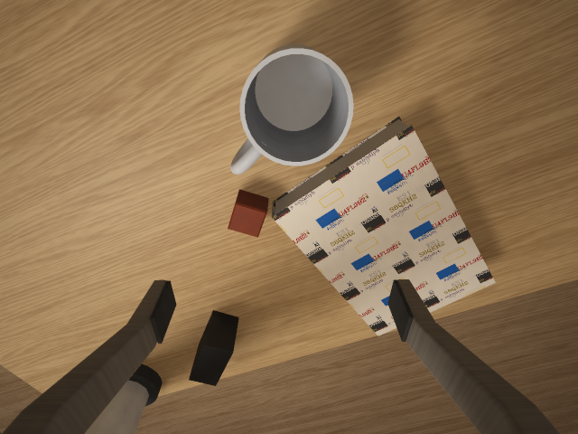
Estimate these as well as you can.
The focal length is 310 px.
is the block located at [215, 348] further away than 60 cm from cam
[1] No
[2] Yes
1
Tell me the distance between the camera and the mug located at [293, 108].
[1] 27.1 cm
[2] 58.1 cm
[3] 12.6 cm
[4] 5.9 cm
1
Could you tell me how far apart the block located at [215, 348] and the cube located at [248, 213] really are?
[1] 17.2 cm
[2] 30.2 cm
1
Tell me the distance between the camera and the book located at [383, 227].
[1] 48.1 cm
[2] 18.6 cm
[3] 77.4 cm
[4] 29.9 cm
4
